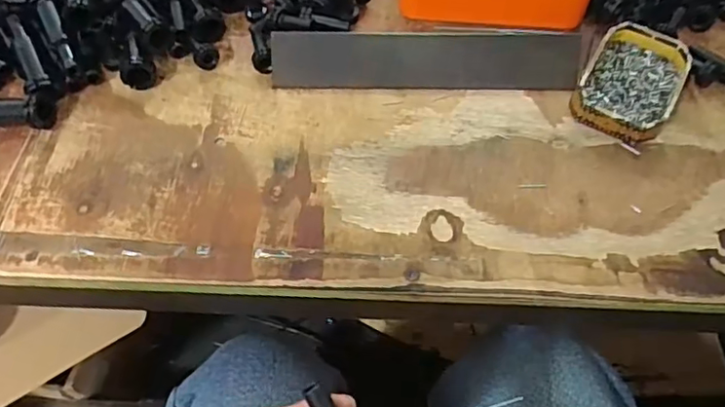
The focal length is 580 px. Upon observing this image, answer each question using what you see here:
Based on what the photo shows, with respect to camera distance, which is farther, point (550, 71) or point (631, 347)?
point (631, 347)

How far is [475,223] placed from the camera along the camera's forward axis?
0.362 m

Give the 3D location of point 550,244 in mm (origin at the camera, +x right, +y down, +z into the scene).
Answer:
(115, 25, 355)

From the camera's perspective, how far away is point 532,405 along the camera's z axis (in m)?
0.385

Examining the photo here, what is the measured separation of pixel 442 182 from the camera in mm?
381

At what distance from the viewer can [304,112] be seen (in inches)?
16.13

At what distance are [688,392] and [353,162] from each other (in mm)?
944

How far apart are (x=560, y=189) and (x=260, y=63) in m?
0.228

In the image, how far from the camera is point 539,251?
0.351m

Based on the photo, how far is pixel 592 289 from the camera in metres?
0.338

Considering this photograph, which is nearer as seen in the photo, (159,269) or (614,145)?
(159,269)

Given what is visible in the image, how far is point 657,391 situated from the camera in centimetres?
104.8

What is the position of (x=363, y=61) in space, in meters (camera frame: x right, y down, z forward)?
(0.001, -0.102, 0.416)

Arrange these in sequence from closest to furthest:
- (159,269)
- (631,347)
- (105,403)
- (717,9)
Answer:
(159,269) → (717,9) → (105,403) → (631,347)

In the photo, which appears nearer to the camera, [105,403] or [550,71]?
[550,71]

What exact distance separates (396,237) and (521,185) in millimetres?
92

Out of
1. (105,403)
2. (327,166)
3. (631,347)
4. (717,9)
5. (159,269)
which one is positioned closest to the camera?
(159,269)

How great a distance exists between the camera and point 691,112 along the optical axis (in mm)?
406

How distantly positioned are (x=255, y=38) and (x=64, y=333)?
1.833 ft

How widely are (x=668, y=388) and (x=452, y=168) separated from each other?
0.894 meters

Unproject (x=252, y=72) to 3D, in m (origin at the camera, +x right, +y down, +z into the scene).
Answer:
(-0.081, -0.097, 0.431)

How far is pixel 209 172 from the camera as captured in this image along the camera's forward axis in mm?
385

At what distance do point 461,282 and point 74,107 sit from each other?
0.978 feet
